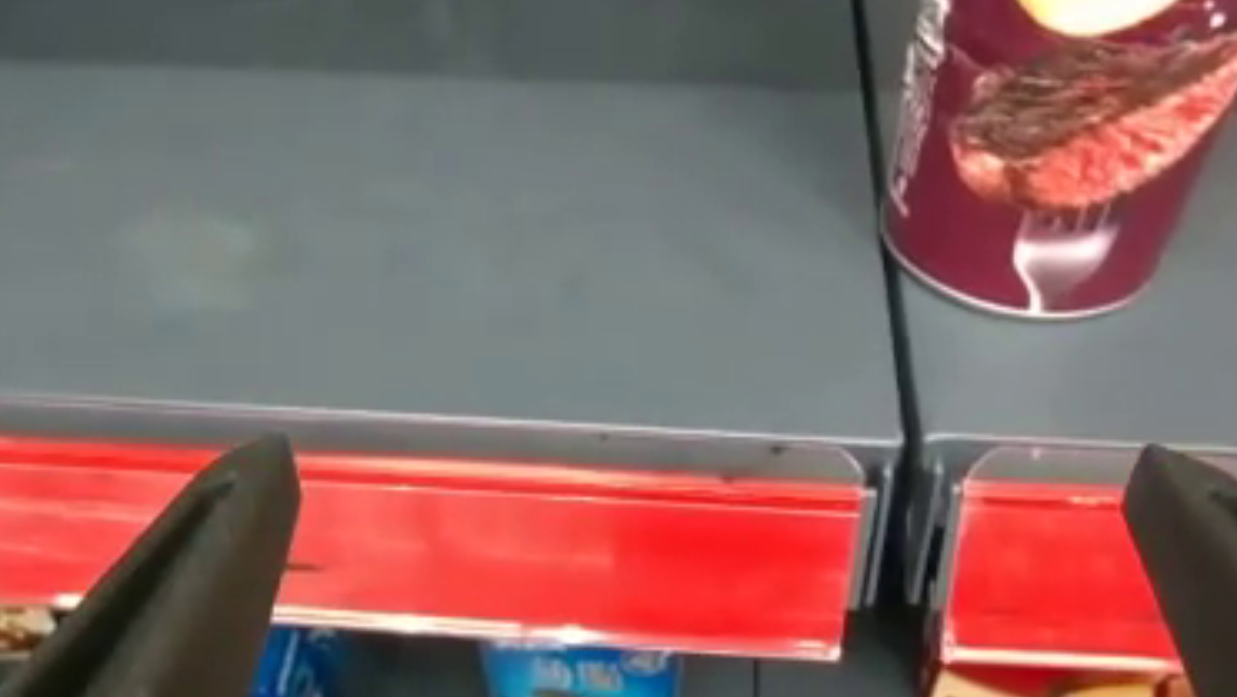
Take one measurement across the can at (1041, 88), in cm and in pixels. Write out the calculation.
Real size ≈ 6.0 cm
Opposite edges: (909, 62), (1219, 124)
Size in pixels = sqrt((1219 - 909)^2 + (124 - 62)^2) = 316 px
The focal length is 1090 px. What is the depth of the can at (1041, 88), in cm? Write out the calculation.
Depth = focal length * real size / size in pixels = 1090 * 6.0 / 316 = 20.7 cm
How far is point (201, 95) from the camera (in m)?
0.30
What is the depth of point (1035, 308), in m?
0.23
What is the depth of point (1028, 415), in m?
0.22
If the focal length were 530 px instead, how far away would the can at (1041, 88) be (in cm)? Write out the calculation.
Depth = focal length * real size / size in pixels = 530 * 6.0 / 316 = 10.1 cm
